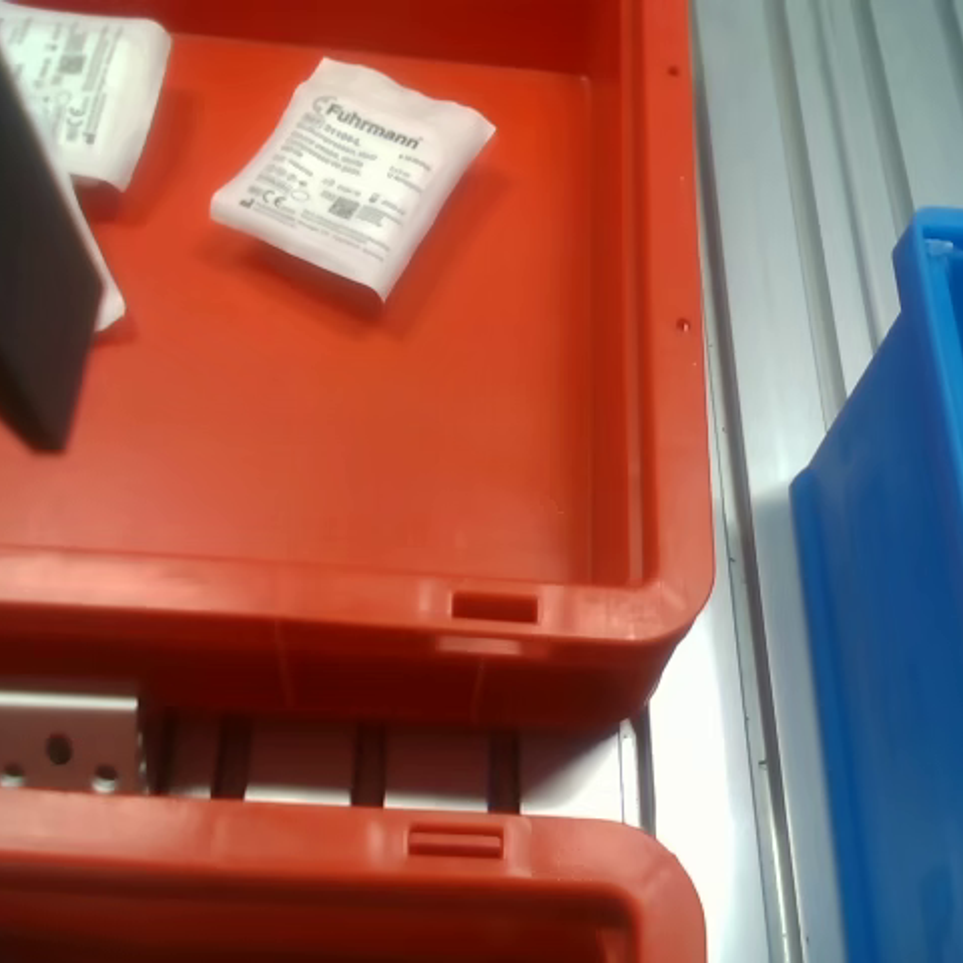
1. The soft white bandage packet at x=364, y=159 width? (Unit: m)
I'd estimate 0.067 metres.
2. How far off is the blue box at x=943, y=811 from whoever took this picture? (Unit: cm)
Its depth is about 29.4 centimetres.
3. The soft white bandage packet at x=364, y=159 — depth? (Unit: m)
Depth: 0.434 metres.
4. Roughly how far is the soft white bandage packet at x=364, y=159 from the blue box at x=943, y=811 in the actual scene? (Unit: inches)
Just about 11.2 inches.
